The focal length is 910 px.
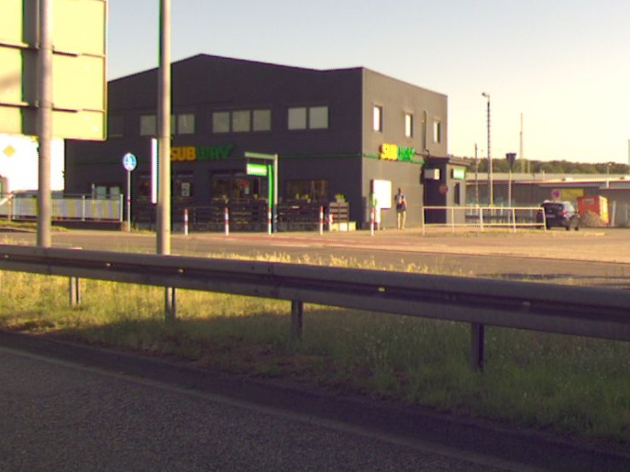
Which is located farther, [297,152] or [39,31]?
[297,152]

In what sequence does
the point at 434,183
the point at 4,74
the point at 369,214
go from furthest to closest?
the point at 434,183, the point at 369,214, the point at 4,74

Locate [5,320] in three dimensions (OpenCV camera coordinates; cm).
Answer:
(-315, 83, 1013)

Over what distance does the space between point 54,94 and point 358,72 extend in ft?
87.8

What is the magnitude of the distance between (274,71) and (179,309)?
35544 millimetres

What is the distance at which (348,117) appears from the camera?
4244cm

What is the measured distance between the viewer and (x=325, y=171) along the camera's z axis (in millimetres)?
42942

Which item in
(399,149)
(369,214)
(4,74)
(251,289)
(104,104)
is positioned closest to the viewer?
(251,289)

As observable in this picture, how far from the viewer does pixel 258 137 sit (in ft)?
148

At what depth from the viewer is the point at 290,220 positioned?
4059cm

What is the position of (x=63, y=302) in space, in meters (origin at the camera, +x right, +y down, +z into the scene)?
(-2.68, 0.69, 10.56)

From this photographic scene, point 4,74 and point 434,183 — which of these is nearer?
point 4,74

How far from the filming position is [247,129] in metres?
45.3

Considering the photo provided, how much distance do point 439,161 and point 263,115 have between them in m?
9.75

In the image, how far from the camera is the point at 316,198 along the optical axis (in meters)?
48.3

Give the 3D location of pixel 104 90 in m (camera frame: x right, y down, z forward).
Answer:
(-3.77, -2.59, 17.31)

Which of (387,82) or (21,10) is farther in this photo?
(387,82)

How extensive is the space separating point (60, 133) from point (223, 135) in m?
29.5

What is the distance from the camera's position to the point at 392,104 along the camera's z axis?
45.0 metres

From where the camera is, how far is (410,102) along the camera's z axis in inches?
1859

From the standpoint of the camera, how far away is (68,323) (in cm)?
961

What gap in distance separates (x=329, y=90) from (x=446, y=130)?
10.4 m

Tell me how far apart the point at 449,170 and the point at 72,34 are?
3388 centimetres
